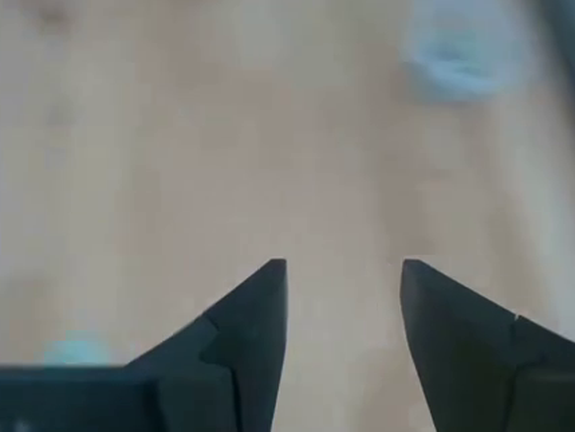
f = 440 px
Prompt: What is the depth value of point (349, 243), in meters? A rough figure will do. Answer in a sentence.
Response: Looking through the camera, point (349, 243) is about 0.35 meters away.

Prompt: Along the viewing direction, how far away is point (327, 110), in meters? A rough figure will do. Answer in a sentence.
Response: The camera is separated from point (327, 110) by 0.39 meters.

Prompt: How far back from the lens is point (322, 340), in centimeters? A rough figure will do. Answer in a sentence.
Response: The estimated depth of point (322, 340) from the camera is 32 centimeters.

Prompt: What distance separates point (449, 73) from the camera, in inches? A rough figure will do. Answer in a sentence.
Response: The range from the camera to point (449, 73) is 15 inches.

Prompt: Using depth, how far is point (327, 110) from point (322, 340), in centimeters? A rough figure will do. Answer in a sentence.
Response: The segment joining point (327, 110) and point (322, 340) has a length of 20 centimeters.

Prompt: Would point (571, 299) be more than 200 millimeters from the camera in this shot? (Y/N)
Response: Y

